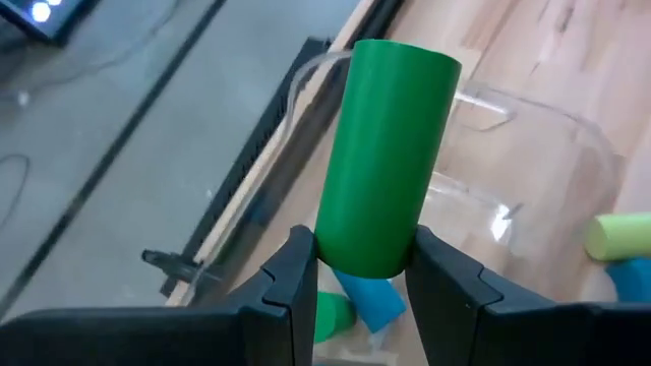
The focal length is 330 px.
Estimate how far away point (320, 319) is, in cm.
18.4
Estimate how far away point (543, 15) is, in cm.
29.2
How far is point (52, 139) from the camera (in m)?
1.676
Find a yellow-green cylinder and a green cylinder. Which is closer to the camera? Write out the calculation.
Yellow-green cylinder: pixel (619, 234), depth ≈ 19.8 cm
Green cylinder: pixel (387, 153), depth ≈ 8.3 cm
Depths: 8.3 < 19.8
Answer: green cylinder
